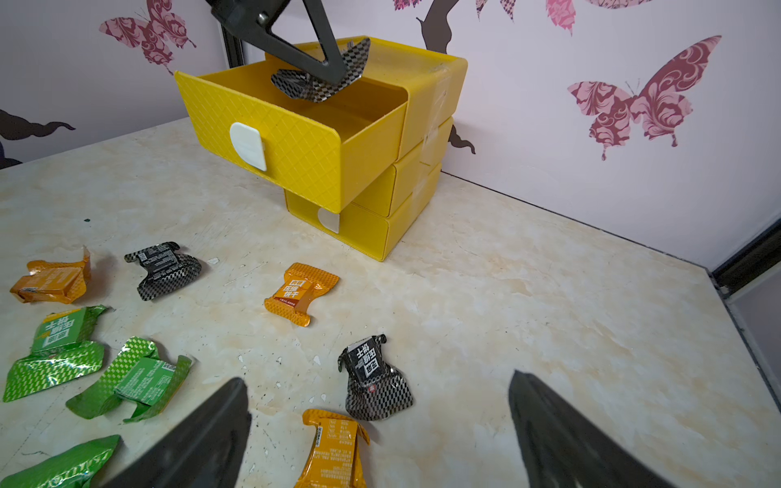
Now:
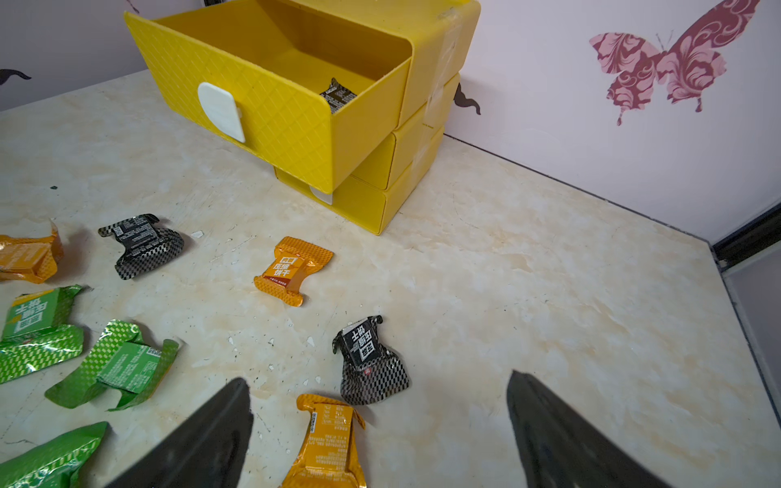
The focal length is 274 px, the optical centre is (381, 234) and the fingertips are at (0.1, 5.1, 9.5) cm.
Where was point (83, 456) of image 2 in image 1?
[95, 466]
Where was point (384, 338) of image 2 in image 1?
[388, 358]
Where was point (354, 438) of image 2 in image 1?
[358, 452]
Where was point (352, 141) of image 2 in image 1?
[357, 168]
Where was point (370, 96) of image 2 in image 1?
[373, 131]
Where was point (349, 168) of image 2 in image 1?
[355, 191]
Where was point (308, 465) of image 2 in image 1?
[312, 479]
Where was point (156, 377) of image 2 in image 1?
[169, 392]
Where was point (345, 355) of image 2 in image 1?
[350, 372]
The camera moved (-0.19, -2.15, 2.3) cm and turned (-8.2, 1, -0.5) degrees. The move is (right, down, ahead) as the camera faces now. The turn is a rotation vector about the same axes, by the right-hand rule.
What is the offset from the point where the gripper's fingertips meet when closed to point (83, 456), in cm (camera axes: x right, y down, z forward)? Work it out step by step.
In image 1: (95, 466)
Lens distortion: small
Without the rotation = (95, 466) rotated by (8.2, -1, 0.5) degrees = (113, 407)
Parallax in y = 407 - 456 = -49 px
Pixels from centre = 407 - 234 = 173 px
Depth = (focal length * move down - pixels from centre * move ahead) / parallax = (274 * (-2.15) - 173 * 2.3) / (-49) = (-589.1 - 397.9) / (-49) = -987 / (-49) = 20.1 cm
Right of the camera ≈ -21.8 cm
Down from the camera ≈ 15.3 cm
From the fingertips = (right, down, depth) - fingertips = (-21.8, 15.3, 20.1) - (0.1, 5.1, 9.5) = (-21.9, 10.2, 10.6) cm
Would closing now pinch that exact spot? no
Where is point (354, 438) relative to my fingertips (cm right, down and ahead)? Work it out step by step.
In image 1: (358, 452)
Lens distortion: small
Without the rotation = (358, 452) rotated by (8.2, -1, 0.5) degrees = (354, 394)
Parallax in y = 394 - 438 = -44 px
Pixels from centre = 394 - 234 = 160 px
Depth = (focal length * move down - pixels from centre * move ahead) / parallax = (274 * (-2.15) - 160 * 2.3) / (-44) = (-589.1 - 368) / (-44) = -957.1 / (-44) = 21.8 cm
Right of the camera ≈ -2.1 cm
Down from the camera ≈ 15.2 cm
From the fingertips = (right, down, depth) - fingertips = (-2.1, 15.2, 21.8) - (0.1, 5.1, 9.5) = (-2.2, 10.1, 12.3) cm
Would closing now pinch that exact spot? no
